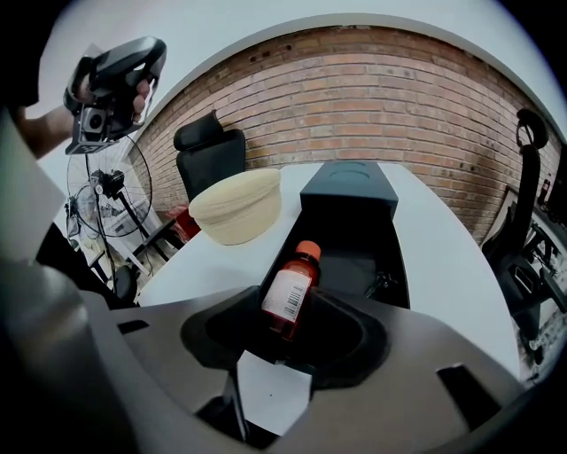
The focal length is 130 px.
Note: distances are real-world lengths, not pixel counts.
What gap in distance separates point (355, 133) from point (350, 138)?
0.123 ft

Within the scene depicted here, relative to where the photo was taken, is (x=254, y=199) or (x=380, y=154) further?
(x=380, y=154)

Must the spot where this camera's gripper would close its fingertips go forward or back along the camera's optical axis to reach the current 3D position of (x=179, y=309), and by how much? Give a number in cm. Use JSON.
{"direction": "back", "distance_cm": 5.7}

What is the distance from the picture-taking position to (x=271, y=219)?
27.7 cm

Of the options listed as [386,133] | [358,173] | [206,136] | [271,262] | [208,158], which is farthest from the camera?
[208,158]

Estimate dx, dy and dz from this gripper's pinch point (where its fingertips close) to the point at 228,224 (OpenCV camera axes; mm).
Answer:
(-90, -51, 114)

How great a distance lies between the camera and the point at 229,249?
24.3 centimetres

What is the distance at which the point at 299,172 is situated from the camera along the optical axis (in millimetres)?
583

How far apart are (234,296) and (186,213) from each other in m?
1.431

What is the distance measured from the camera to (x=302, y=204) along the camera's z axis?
23.3 cm

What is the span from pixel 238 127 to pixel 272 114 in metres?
0.229

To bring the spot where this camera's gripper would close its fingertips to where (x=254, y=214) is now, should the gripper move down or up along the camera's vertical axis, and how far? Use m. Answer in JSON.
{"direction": "up", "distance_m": 0.070}

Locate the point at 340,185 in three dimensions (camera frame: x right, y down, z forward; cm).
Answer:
(9.9, -6.6, 22.1)

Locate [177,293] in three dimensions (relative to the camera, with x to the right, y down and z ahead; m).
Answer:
(-0.176, 0.115, 0.173)

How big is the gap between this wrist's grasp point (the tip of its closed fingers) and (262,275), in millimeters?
86

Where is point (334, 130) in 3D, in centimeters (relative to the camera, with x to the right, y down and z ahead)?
(24.9, -46.2, 57.0)

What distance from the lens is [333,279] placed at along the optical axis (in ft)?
0.508

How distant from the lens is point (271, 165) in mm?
782

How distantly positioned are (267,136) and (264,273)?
0.758 metres

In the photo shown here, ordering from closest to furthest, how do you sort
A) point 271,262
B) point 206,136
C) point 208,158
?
point 271,262, point 206,136, point 208,158

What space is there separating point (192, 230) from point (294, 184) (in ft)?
4.177

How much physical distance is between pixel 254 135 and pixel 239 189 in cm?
68.0

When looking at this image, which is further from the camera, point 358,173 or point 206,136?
point 206,136

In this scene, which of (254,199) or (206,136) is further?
(206,136)

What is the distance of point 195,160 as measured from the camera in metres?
0.709

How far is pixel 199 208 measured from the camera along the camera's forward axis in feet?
0.662

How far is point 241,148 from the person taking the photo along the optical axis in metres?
0.649
